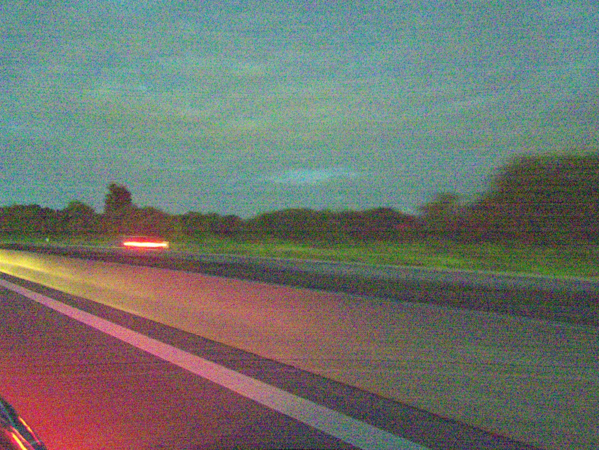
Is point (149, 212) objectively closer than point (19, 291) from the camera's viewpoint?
No

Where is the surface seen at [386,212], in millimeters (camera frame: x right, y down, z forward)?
(7237, -1006, 31091)

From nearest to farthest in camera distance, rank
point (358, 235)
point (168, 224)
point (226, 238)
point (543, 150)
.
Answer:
point (543, 150), point (358, 235), point (226, 238), point (168, 224)

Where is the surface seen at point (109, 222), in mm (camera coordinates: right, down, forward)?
(-33248, -331, 65378)

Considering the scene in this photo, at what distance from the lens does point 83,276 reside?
870 cm

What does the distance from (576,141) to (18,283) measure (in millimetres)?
28331

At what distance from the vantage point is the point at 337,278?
762 cm

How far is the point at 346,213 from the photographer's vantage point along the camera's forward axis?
3362 centimetres

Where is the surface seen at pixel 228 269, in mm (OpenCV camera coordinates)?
(-1821, 1094, 9589)

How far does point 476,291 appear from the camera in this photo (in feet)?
18.2

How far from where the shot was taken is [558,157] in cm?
2252

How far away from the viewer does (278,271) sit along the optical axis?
8.81 meters

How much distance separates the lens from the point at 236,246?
41.5 m

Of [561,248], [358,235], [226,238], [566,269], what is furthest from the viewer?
[226,238]

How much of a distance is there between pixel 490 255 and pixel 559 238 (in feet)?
12.5

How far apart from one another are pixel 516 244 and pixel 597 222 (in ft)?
14.1

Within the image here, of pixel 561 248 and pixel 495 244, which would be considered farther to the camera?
pixel 495 244

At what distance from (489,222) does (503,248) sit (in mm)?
1885

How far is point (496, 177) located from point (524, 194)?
2.43m

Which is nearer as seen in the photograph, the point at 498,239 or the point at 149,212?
the point at 498,239

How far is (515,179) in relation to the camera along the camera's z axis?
2377cm

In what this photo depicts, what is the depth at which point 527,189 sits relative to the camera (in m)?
23.3

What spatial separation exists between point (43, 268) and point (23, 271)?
6.99ft
